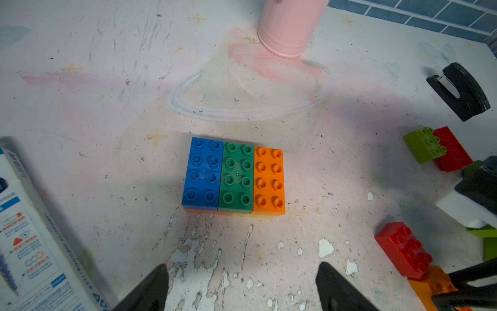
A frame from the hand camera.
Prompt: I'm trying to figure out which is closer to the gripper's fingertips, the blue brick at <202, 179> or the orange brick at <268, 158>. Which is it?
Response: the blue brick

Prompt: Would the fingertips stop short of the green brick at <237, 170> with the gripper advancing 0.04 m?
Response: yes

